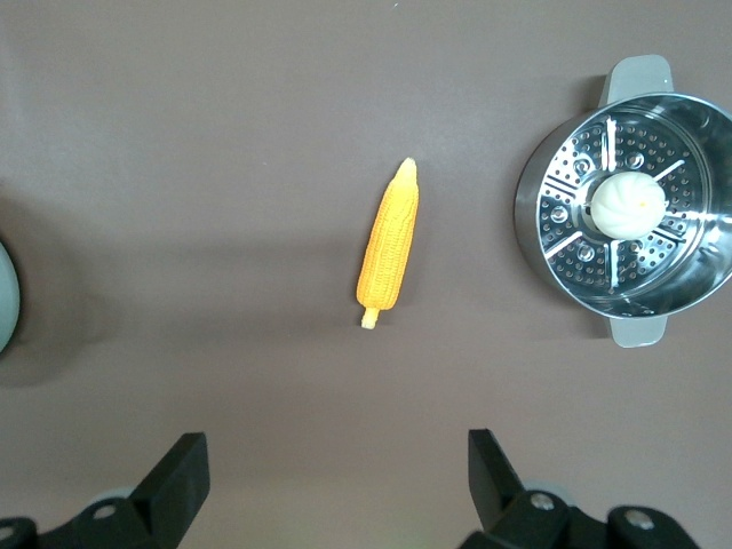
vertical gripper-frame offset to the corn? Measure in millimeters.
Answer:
up 57
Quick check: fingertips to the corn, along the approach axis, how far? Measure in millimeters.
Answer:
358
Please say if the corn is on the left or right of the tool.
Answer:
right
